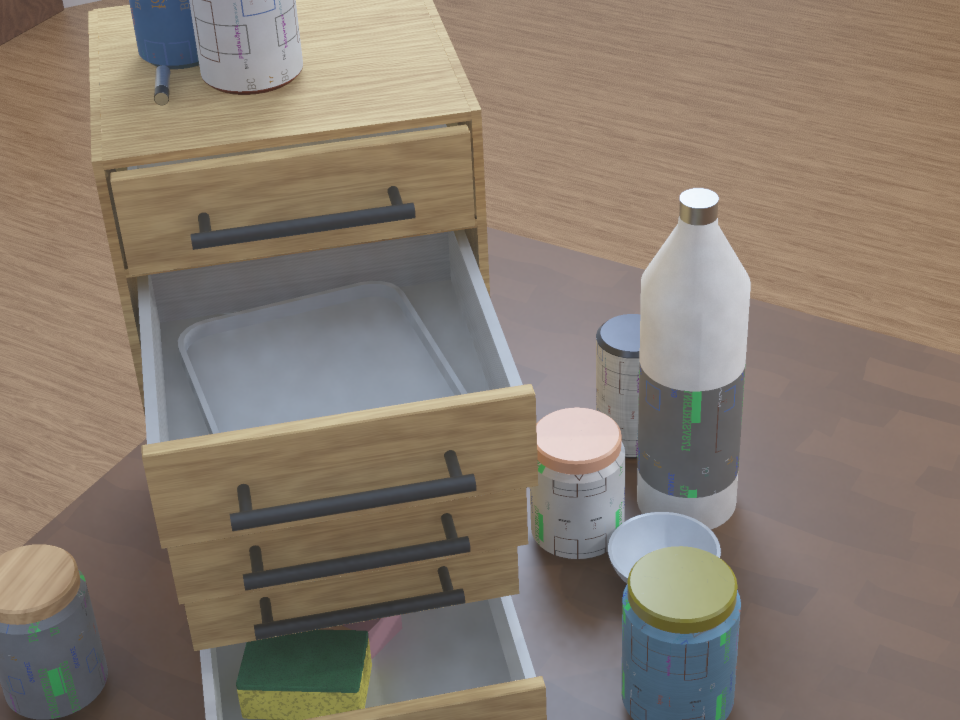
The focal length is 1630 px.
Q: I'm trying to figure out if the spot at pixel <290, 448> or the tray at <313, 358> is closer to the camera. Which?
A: the spot at pixel <290, 448>
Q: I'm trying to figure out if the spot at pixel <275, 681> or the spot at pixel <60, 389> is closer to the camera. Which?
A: the spot at pixel <275, 681>
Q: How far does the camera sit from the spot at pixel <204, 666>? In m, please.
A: roughly 1.217m
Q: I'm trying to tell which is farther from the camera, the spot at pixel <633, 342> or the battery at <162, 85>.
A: the spot at pixel <633, 342>
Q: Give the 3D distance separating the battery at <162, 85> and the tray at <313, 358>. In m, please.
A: roughly 0.222m
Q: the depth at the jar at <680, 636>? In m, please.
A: roughly 1.168m
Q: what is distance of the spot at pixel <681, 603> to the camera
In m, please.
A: roughly 1.172m
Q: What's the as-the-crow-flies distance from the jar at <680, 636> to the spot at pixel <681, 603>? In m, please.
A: roughly 0.023m
